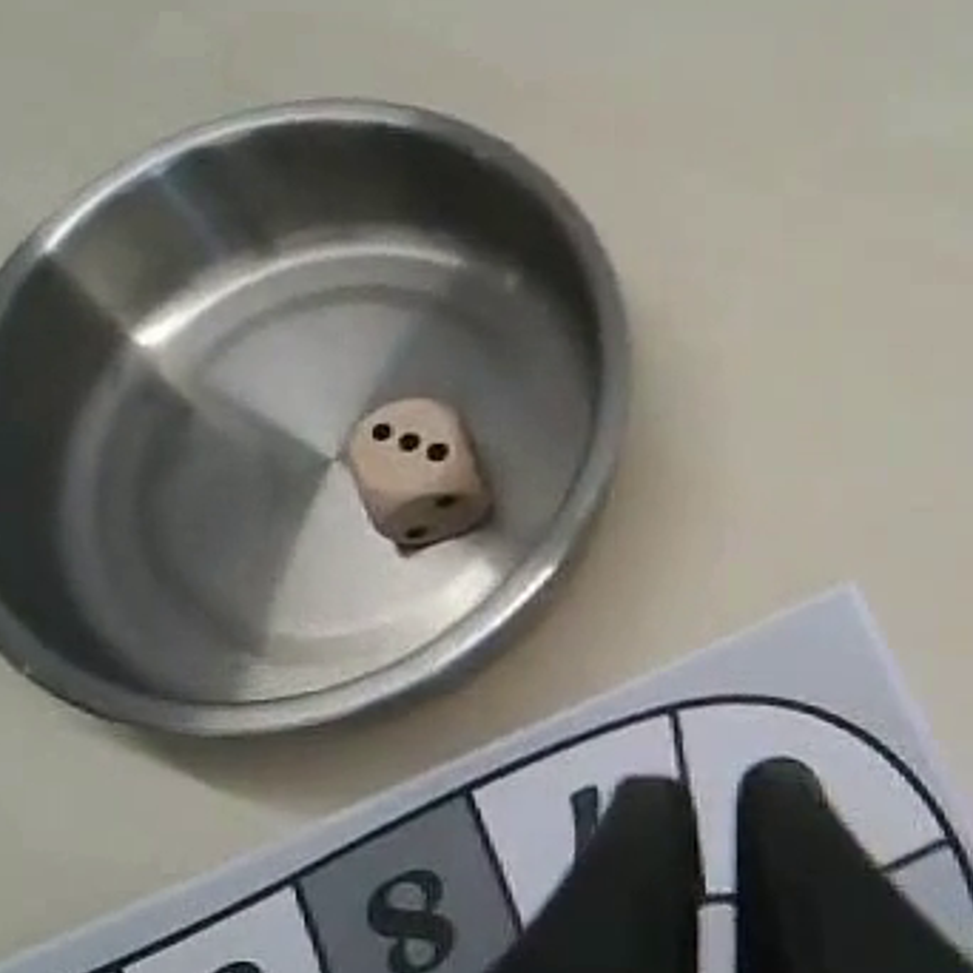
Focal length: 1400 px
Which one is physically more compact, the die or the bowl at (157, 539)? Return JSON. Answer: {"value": "die"}
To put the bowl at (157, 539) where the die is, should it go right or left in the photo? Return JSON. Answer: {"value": "right"}
